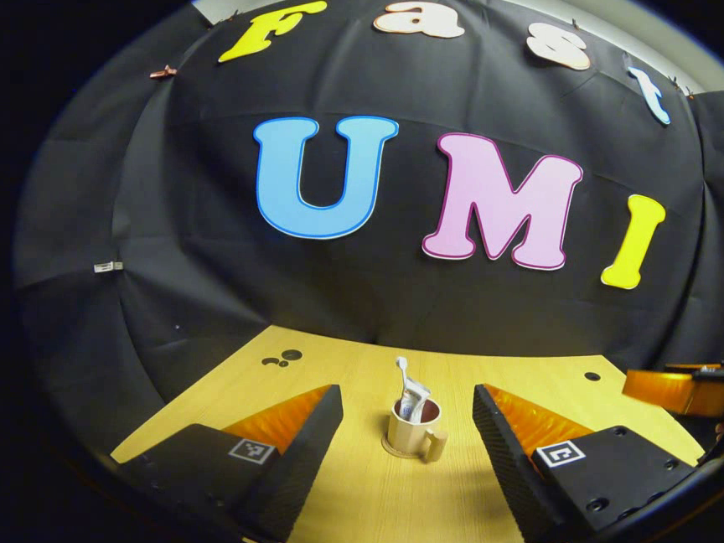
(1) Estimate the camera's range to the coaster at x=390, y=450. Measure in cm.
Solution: 35.1 cm.
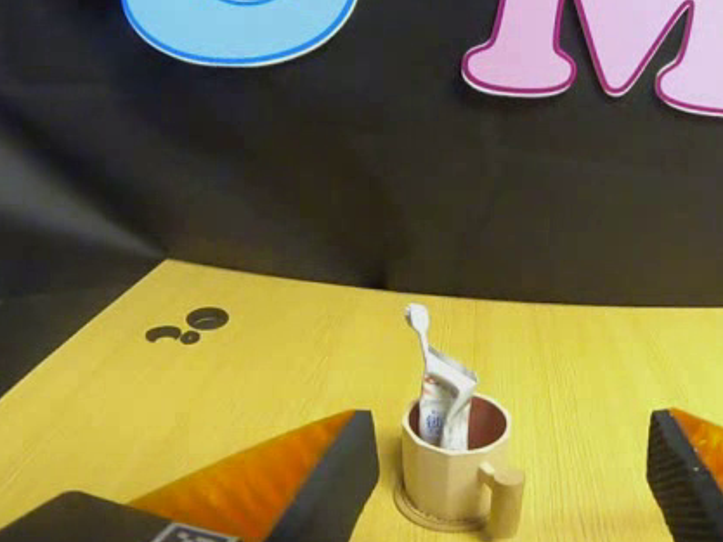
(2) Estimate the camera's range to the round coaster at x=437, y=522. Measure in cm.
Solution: 39.7 cm.
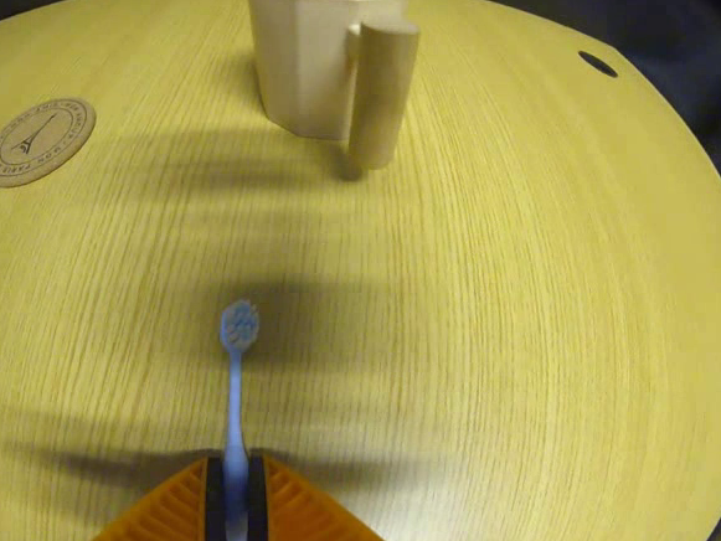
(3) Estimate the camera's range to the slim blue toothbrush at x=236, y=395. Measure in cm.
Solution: 14.5 cm.
